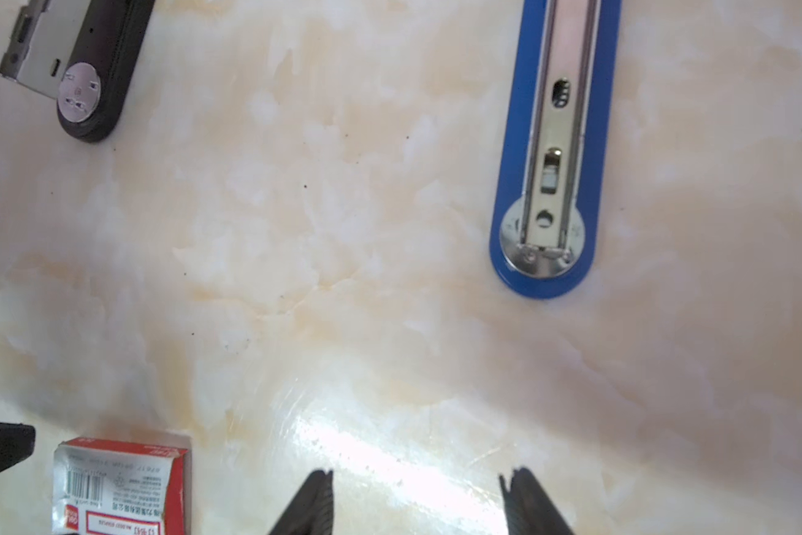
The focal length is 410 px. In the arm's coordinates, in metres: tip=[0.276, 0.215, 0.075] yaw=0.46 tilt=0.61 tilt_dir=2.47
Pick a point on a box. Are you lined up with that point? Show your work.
Box: pixel (119, 483)
Where the gripper would land, going straight down: (463, 411)
Error right in the image ≈ -0.155 m
Error up in the image ≈ -0.037 m
Image right, in the arm's axes = (cos(yaw), sin(yaw)) = (cos(0.46), sin(0.46)) = (0.896, 0.444)
Image up, in the arm's axes = (-sin(yaw), cos(yaw)) = (-0.444, 0.896)
Move = error right × image right + error up × image up = -0.155 × (0.896, 0.444) + (-0.037) × (-0.444, 0.896) = (-0.122, -0.102) m
Target = tip + move = (0.276, 0.215) + (-0.122, -0.102) = (0.154, 0.113) m
Length of the move = √((-0.122)² + (-0.102)²) = 0.159 m
Lined up (within 0.02 m)? 0.159 ≥ 0.02, so no
